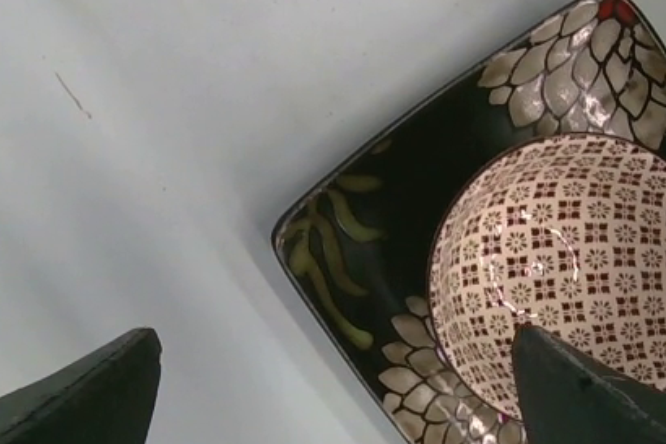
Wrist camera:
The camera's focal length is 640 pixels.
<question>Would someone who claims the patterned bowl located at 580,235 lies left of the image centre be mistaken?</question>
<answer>yes</answer>
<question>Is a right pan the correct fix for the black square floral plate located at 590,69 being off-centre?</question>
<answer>yes</answer>
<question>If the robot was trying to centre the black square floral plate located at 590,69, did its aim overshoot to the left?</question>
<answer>yes</answer>
